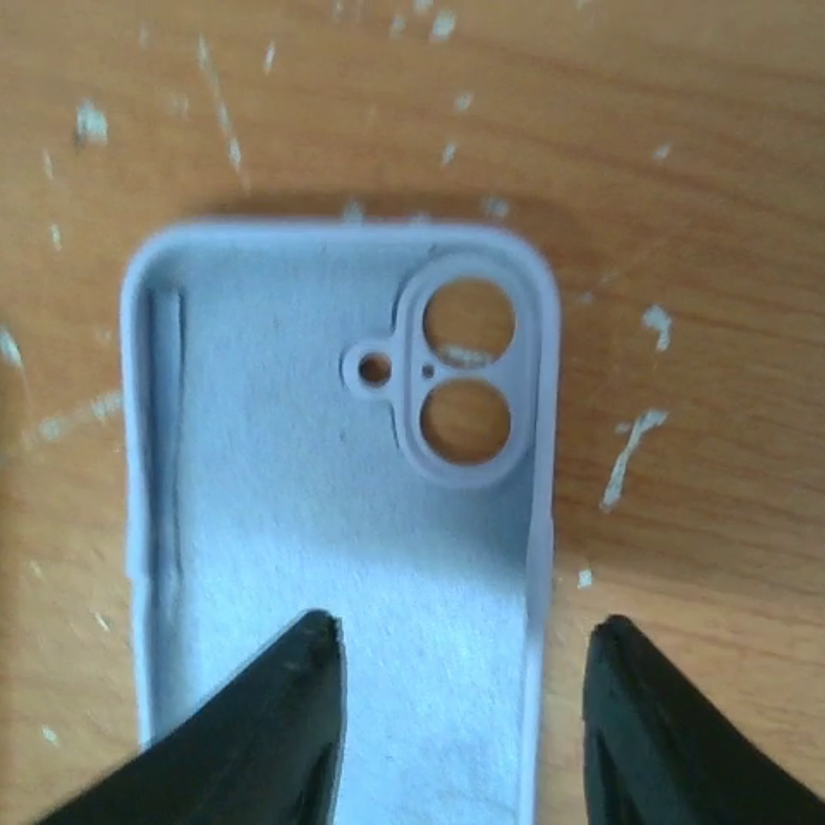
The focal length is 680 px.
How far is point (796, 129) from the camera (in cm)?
11.1
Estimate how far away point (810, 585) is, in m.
0.123
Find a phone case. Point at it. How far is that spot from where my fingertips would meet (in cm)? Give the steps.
Where the fingertips would meet: pixel (470, 638), depth ≈ 9.6 cm
Phone case: pixel (291, 490), depth ≈ 12.7 cm
Ahead = object depth - fingertip depth = 12.7 - 9.6 = 3.1 cm
Right of the fingertips ≈ -3.3 cm
Down from the fingertips ≈ -1.7 cm
Straight-line distance = √(ahead² + right² + down²) = √(3.1² + (-3.3)² + (-1.7)²) = 4.8 cm
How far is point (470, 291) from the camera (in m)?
0.120
